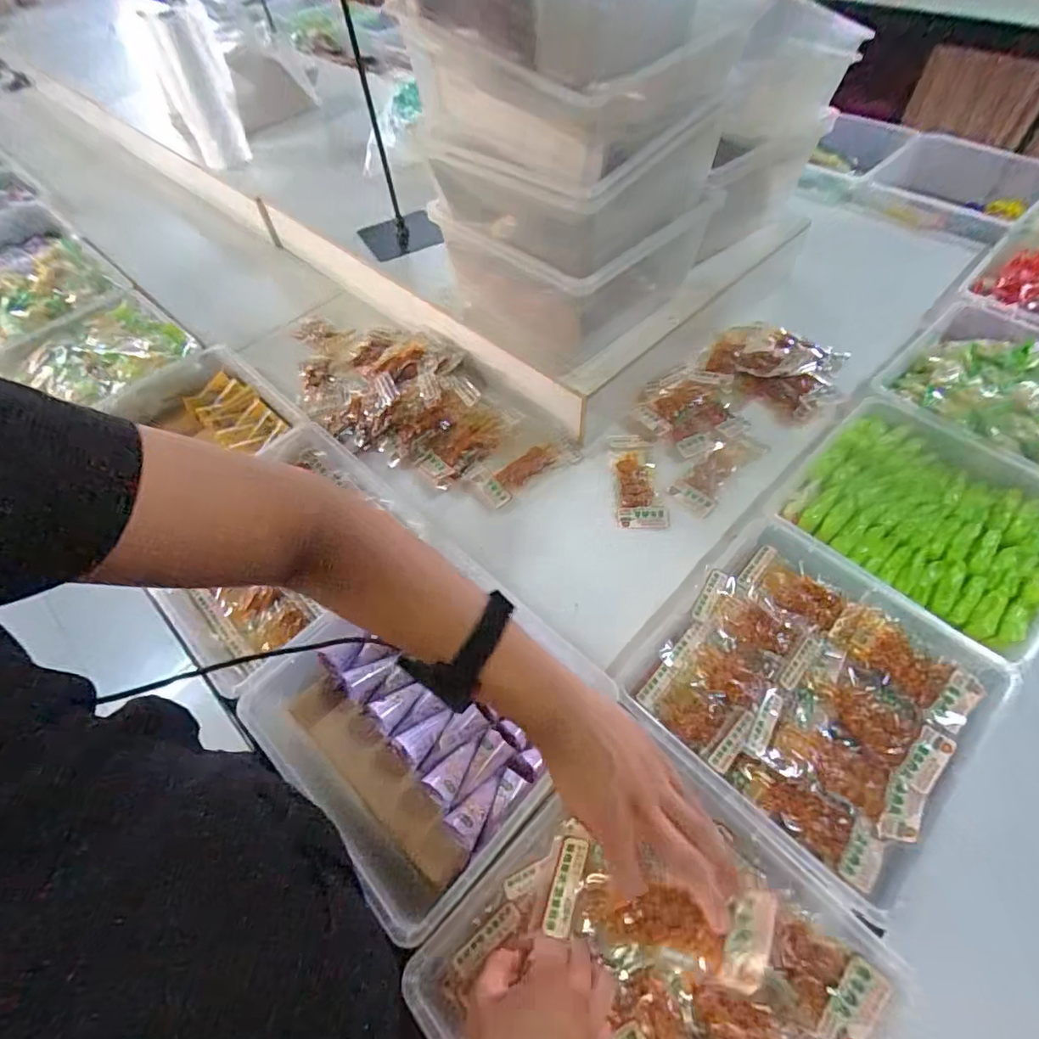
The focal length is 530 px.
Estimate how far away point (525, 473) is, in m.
0.757
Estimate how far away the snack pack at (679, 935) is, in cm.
38.0
